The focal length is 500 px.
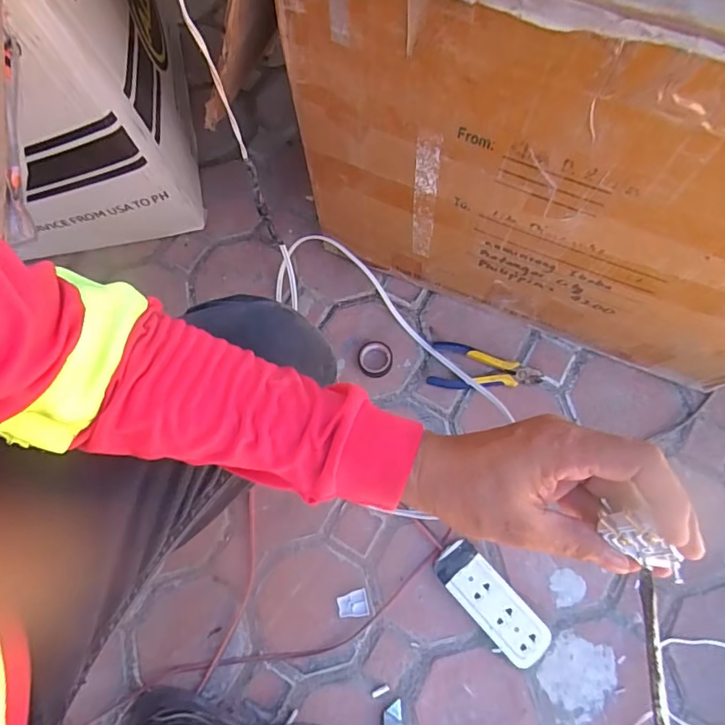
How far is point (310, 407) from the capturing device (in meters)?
0.304

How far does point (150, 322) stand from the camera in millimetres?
314

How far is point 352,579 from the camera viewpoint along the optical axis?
2.107ft

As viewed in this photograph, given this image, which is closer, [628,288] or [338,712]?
[628,288]

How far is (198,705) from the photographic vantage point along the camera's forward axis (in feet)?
2.005

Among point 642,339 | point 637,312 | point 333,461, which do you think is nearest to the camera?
point 333,461

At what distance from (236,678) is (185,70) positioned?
1039mm

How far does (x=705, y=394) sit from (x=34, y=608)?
78.7cm

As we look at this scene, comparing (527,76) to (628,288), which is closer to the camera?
(527,76)

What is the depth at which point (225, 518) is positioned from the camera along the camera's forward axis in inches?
26.70

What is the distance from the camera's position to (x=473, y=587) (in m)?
0.616

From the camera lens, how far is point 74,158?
59.7 centimetres

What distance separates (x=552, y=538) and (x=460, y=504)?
0.050 m

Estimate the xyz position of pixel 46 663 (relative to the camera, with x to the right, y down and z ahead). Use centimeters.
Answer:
(-21.2, 20.2, 33.4)

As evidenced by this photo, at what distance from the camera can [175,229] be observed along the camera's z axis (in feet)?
2.641

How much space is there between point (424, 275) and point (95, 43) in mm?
468

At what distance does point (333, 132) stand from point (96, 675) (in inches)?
28.12

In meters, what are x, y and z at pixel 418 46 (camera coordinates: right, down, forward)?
(0.043, -0.244, 0.384)

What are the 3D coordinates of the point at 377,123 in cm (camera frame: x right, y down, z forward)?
(1.4, -23.1, 48.0)

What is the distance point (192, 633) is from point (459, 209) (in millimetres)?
616

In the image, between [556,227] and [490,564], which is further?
[490,564]

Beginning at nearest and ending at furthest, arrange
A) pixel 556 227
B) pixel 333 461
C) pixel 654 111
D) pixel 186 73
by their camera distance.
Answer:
1. pixel 333 461
2. pixel 654 111
3. pixel 556 227
4. pixel 186 73

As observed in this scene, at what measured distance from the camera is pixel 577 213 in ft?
1.503
